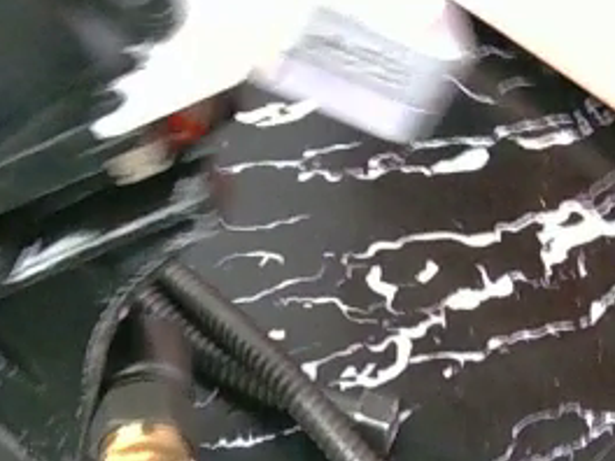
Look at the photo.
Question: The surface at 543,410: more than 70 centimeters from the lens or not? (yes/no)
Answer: No.

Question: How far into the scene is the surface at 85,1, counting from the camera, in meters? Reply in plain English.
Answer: The distance from the camera to the surface at 85,1 is 0.213 meters.

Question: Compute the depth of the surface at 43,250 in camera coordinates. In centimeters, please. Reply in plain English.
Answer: The range from the camera to the surface at 43,250 is 20.9 centimeters.

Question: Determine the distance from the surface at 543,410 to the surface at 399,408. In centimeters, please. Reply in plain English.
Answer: Measured in 3D, the distance from the surface at 543,410 to the surface at 399,408 is 5.3 centimeters.

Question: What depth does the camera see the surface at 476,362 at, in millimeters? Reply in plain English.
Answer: From the viewpoint of this photo, the surface at 476,362 is 347 millimeters away.

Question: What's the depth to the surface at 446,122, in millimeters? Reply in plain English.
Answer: Relative to the camera, the surface at 446,122 sits at a depth of 430 millimeters.

